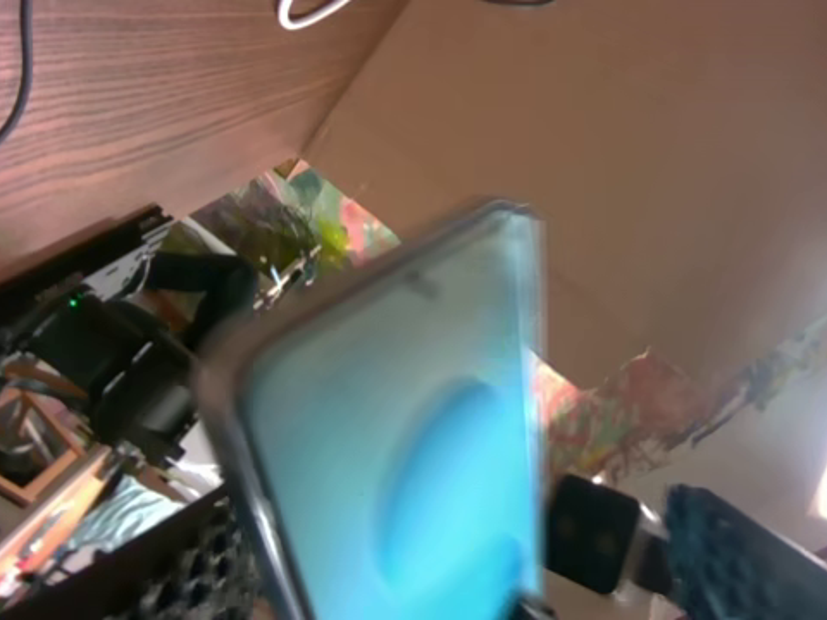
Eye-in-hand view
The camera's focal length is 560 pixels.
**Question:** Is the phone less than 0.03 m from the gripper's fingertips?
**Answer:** yes

